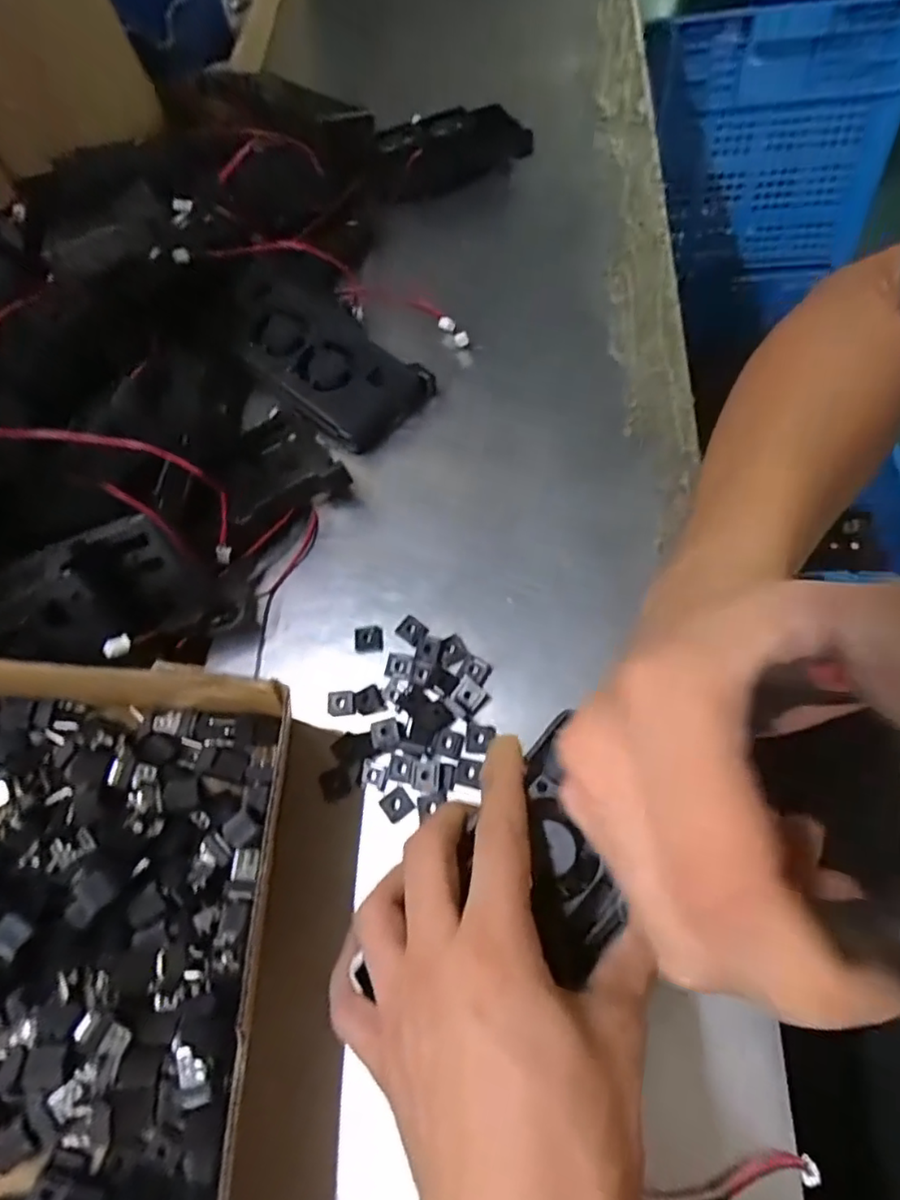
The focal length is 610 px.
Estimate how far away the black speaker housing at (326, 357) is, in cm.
38.3
